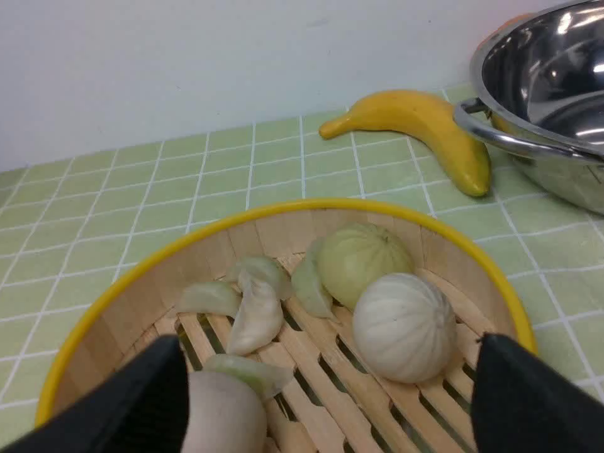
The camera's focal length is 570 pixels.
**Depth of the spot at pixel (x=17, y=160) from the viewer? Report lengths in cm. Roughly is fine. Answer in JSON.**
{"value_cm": 58}

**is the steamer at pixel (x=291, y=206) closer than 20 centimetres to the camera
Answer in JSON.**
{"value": false}

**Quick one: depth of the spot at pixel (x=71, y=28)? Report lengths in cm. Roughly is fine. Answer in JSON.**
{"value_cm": 50}

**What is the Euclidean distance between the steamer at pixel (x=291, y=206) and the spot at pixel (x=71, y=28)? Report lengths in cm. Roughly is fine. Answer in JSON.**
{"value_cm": 28}

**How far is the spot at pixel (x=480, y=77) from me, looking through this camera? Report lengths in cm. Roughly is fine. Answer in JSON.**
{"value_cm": 40}

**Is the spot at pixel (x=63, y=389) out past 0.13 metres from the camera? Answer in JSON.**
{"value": true}

